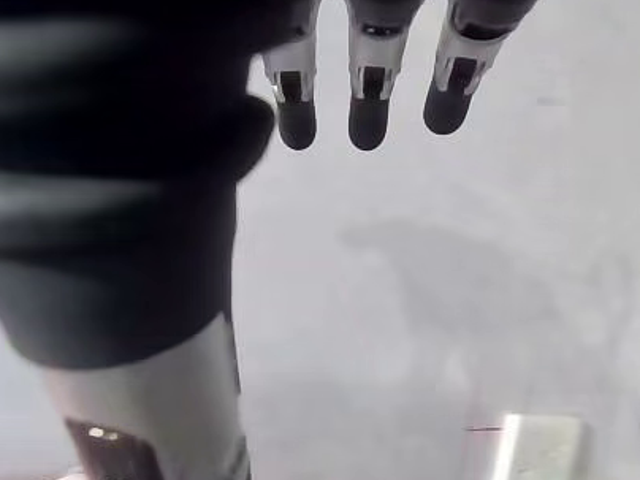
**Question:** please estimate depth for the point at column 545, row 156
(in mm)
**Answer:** 471 mm

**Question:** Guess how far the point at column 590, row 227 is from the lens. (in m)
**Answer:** 0.51 m

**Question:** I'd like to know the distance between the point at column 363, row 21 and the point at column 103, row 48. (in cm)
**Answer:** 9 cm

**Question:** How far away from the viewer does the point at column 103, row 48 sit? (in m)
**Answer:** 0.04 m

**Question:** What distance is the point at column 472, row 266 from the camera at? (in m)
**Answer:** 0.42 m

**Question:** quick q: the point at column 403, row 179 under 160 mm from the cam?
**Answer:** No

